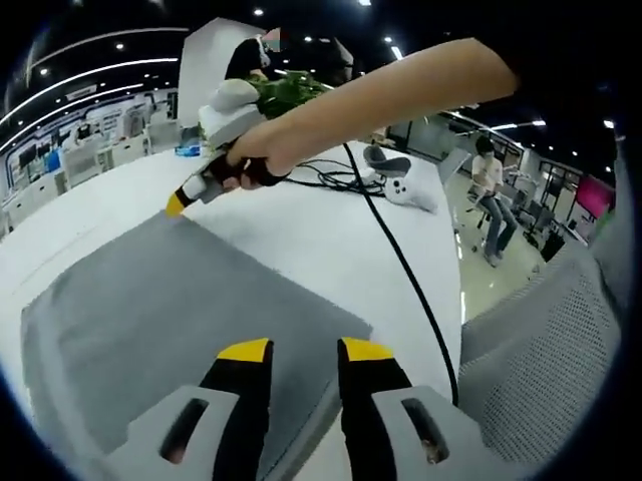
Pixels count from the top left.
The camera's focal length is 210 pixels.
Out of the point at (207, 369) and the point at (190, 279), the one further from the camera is the point at (190, 279).
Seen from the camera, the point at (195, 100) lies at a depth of 227.7 centimetres.
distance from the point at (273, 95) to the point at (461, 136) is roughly 671.0 centimetres
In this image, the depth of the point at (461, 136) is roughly 457.3 centimetres.
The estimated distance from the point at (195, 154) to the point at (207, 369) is 77.0 centimetres.
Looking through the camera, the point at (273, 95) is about 43.8 centimetres away.
